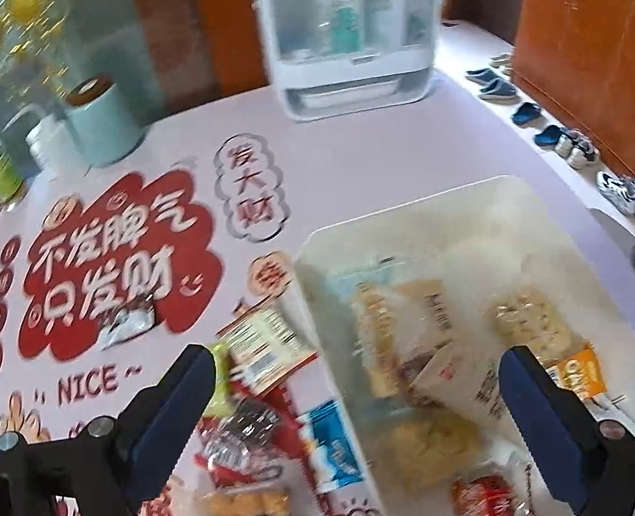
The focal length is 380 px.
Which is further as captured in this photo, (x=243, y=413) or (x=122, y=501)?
(x=243, y=413)

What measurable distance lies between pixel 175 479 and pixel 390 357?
8.92 inches

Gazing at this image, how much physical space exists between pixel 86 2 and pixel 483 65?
230.5cm

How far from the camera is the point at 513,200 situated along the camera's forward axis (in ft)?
1.11

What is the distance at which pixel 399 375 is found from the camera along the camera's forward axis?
294 millimetres

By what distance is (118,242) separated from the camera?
0.45 m

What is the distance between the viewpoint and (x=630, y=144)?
1.21 metres

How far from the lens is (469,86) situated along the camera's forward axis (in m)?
1.85

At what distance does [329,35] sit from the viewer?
1.507ft

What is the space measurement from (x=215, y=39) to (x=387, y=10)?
1.010ft

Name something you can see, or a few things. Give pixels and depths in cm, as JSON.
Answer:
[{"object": "table", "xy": [477, 138], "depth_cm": 49.5}, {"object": "tray", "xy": [488, 194], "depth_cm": 34.2}, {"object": "tabletop", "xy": [416, 138], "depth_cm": 50.5}]

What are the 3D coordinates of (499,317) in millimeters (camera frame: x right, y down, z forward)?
(163, 55, 308)

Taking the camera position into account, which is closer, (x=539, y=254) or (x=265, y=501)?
(x=265, y=501)

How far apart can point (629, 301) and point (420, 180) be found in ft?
1.00

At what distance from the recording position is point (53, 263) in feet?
1.47

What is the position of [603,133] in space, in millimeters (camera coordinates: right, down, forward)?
(1369, -603, 1351)

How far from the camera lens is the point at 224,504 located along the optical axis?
0.23m

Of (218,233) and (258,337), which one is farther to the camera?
(218,233)
